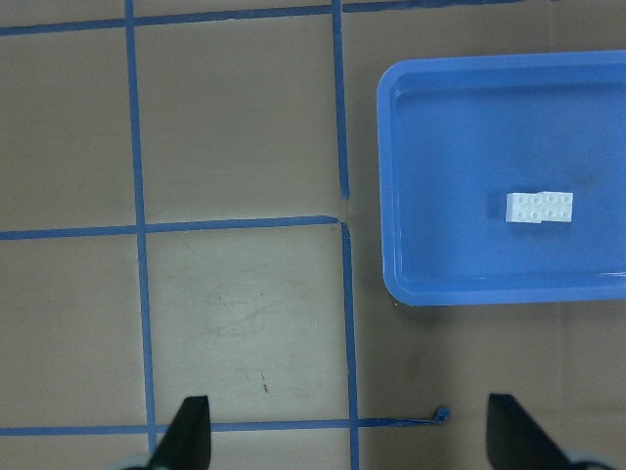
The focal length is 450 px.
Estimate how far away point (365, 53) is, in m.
0.523
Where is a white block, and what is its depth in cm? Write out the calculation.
Pixel: (522, 205)
Endpoints: (507, 208), (541, 208)
Size in pixels = 541 − 507 = 34 px
Actual size ≈ 3.6 cm
Depth = focal length × actual size / size in pixels = 450 × 3.6 / 34 = 47.6 cm
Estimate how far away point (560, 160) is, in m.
0.515
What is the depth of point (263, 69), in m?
0.528
